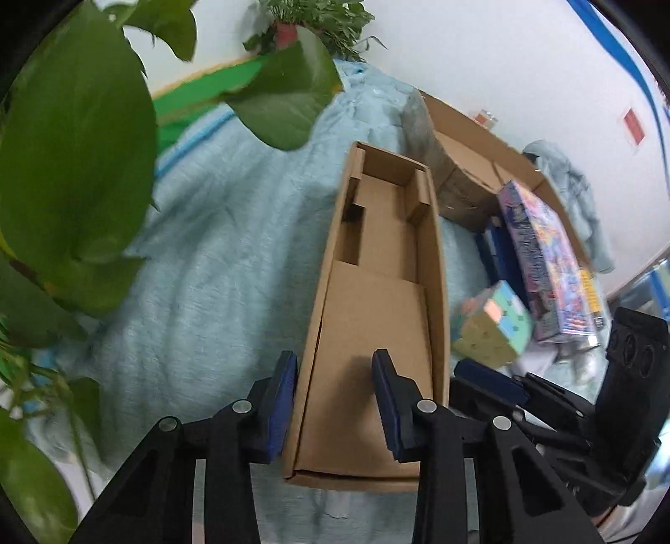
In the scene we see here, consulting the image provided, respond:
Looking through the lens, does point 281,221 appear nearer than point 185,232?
No

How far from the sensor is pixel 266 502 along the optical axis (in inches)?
4.64

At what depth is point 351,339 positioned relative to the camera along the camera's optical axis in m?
0.13

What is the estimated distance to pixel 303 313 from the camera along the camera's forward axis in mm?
195

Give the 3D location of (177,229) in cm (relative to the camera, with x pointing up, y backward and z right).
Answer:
(5.0, -17.8, -12.8)

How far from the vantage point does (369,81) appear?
2.106ft

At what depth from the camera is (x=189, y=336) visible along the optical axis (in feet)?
0.49

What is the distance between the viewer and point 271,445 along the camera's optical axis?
0.07 m

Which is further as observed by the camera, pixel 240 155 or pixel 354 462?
pixel 240 155

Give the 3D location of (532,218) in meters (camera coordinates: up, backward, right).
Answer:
(0.084, -0.224, 0.227)

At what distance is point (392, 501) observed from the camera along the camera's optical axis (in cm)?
14.2

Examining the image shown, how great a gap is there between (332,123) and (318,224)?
10.66 inches

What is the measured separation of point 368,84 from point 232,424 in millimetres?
914

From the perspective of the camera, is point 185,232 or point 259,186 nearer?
point 185,232

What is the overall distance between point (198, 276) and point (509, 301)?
265 mm

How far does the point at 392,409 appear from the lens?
0.255 ft

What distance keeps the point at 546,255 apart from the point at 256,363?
0.30 metres
